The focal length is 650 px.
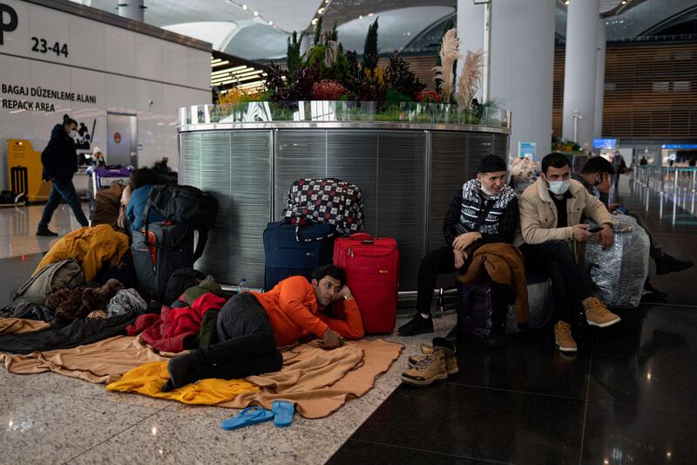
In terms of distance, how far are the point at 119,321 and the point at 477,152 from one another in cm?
343

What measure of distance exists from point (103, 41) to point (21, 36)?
2.57 metres

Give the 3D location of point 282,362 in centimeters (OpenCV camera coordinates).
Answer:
(-40, 80, 402)

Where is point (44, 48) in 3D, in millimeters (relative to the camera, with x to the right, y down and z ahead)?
(-7314, -4428, 15773)

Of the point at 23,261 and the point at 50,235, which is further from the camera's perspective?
the point at 50,235

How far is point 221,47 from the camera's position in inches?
1633

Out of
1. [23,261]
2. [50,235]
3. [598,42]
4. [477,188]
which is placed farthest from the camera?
[598,42]

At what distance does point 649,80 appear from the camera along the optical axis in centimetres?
4147

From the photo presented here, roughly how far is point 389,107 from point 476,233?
1474 millimetres

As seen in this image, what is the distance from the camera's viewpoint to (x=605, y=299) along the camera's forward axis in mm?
5684

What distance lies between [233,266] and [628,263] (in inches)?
137

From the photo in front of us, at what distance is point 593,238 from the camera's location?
17.0 feet

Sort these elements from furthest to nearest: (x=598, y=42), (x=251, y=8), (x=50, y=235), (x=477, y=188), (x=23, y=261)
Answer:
(x=598, y=42) > (x=251, y=8) > (x=50, y=235) > (x=23, y=261) > (x=477, y=188)

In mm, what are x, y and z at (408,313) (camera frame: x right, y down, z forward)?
(509, 691, 5582)

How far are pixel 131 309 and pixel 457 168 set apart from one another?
304 centimetres

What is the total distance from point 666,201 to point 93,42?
16935 mm

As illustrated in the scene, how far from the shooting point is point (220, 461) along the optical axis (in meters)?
2.80

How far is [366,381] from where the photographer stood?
3.81 meters

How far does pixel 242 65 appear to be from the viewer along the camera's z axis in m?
29.3

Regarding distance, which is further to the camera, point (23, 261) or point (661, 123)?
point (661, 123)

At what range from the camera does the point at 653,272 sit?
759cm

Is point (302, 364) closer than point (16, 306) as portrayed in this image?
Yes

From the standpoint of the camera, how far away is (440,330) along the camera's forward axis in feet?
16.7
